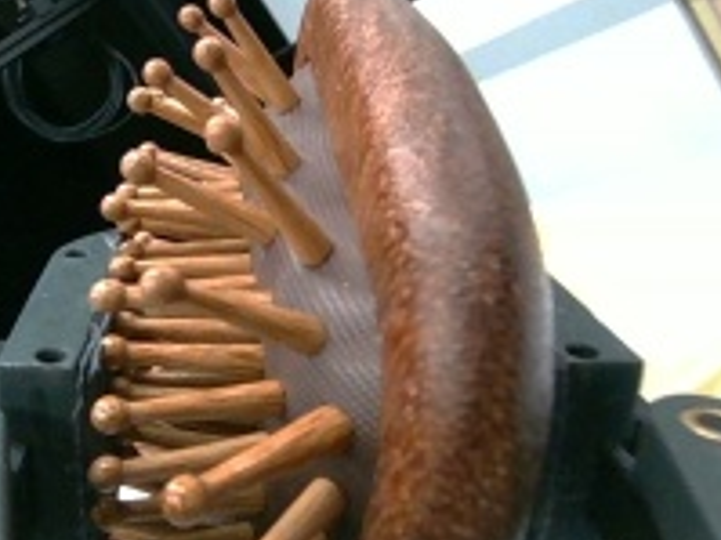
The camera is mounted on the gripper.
Prompt: Can you tell how far the wooden bristle pins at x=211, y=335 is from the camera (inches)? A rough figure will do.
Response: 4 in

Prompt: What's the distance from my viewpoint to the surface at x=574, y=440 (inches)? A rough figure will do.
Response: 3 in

Prompt: distance from camera to the surface at x=324, y=425 (inches)? A rough figure will do.
Response: 3 in

Prompt: In this picture, how far from the camera is the surface at x=277, y=516 (inches)? A rough figure will do.
Response: 3 in

Prompt: how far away is the surface at x=617, y=139 from the camera in this shot
(Unit: inches) A rough figure will do.
Response: 62 in

Prompt: Quick sanity check: the surface at x=567, y=411 more than 2 in out from the camera? (Y/N)
Response: Y

Prompt: Could you estimate how far the surface at x=385, y=317 is from the camera (inches)? A rough figure will do.
Response: 3 in

